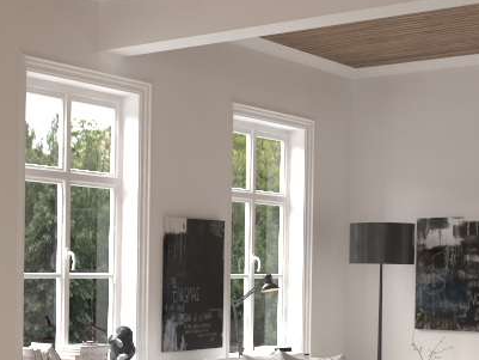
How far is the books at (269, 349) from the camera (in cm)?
828.9
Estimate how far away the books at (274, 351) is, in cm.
829.9
